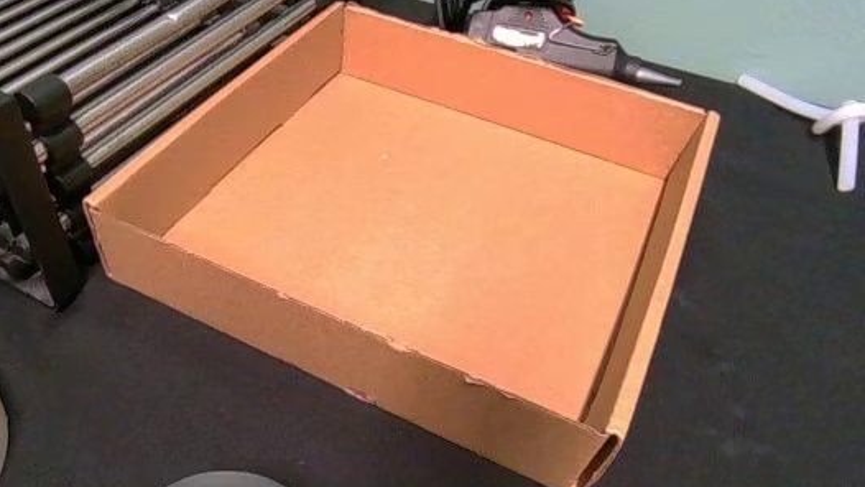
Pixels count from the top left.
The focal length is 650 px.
Determine whether the brown box at (339, 351) is narrower than 40 cm. (Y/N)
=> Y
How much distance separates the camera from the black box at (12, 120)? A rough figure will do. Tell me briefly.
=> Maybe 20 cm.
